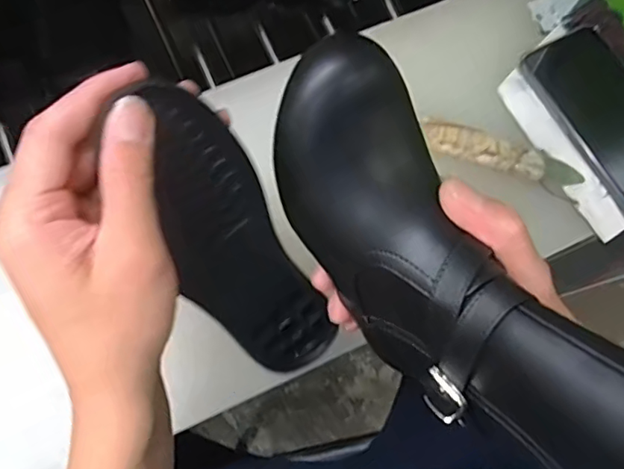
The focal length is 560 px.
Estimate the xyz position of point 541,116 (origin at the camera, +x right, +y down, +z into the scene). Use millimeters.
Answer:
(187, -96, 456)

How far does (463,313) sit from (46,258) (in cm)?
17.7

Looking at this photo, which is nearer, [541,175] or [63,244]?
[63,244]

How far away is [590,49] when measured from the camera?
48.5cm

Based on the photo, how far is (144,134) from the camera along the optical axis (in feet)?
0.839

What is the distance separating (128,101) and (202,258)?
100 mm

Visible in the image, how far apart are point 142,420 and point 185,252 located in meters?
0.092

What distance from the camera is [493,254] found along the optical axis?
0.848ft

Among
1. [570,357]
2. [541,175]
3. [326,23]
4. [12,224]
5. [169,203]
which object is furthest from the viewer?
[326,23]

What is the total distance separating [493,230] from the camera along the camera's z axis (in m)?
0.256

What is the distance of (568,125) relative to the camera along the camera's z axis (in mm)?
448

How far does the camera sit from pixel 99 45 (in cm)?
51.8

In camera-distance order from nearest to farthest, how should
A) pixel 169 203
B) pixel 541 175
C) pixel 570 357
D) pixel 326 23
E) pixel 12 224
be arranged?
pixel 570 357
pixel 12 224
pixel 169 203
pixel 541 175
pixel 326 23

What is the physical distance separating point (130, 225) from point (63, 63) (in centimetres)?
33.4

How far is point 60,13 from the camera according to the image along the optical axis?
50.0 cm

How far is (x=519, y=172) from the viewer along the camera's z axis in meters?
0.440

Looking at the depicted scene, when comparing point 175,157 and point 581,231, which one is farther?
point 581,231

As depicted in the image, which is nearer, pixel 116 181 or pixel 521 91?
pixel 116 181

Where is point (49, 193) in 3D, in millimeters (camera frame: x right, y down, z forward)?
(-112, -17, 239)

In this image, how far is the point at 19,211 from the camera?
231 mm

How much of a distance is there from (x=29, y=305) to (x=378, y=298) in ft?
0.523

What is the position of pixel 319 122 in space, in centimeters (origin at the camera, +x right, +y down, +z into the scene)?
(0.3, -5.1, 25.4)

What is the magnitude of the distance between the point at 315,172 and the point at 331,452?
794 mm
